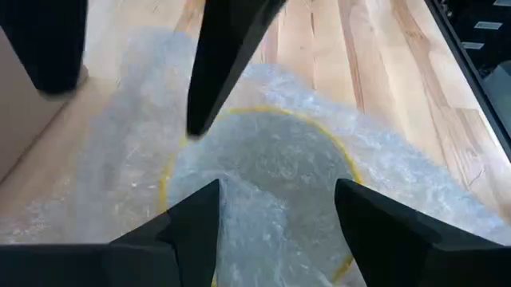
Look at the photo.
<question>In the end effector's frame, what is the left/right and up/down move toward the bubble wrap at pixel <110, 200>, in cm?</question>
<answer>11.9 centimeters to the left, then 4.6 centimeters down</answer>
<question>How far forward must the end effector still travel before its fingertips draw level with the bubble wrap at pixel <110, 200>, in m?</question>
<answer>~0.067 meters</answer>
